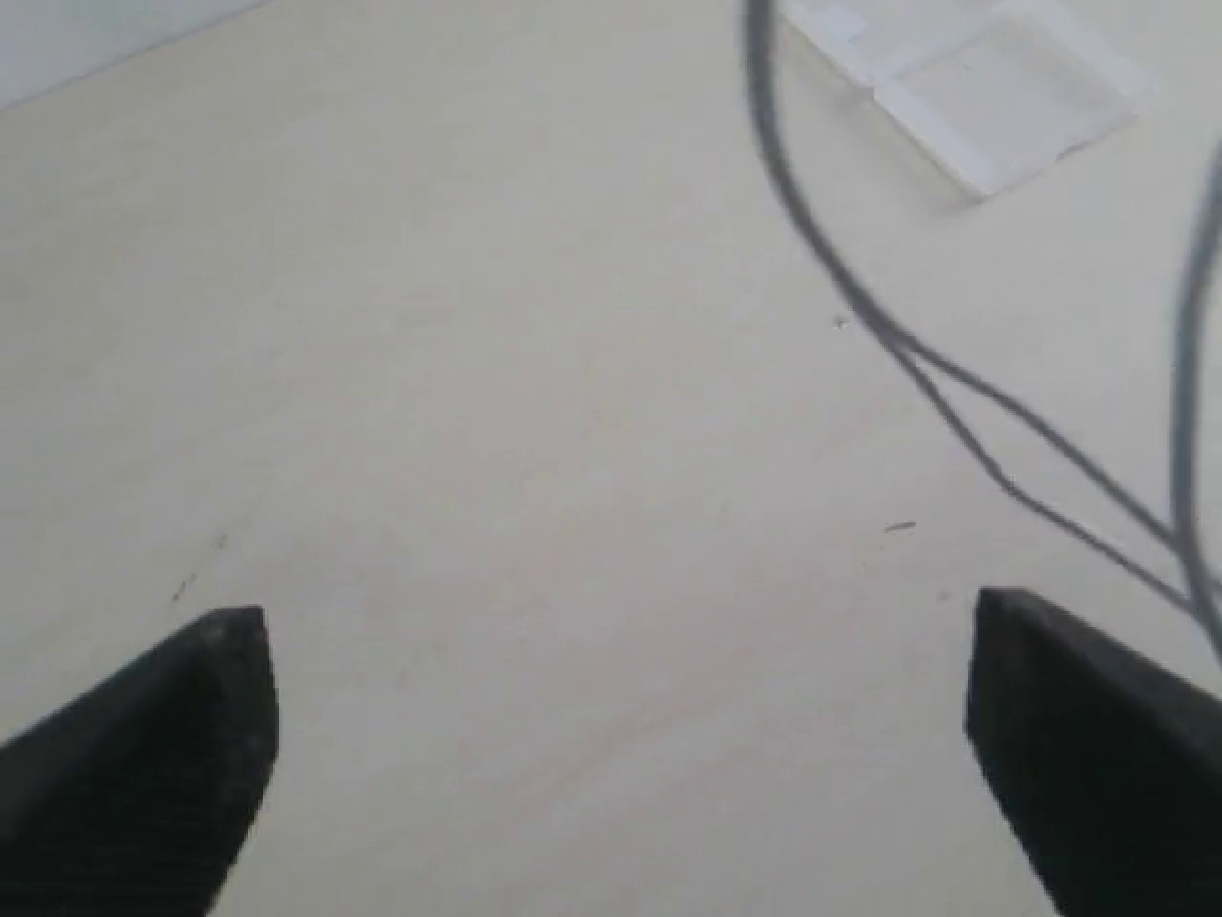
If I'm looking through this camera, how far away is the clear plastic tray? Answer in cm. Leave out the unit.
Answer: 49.8
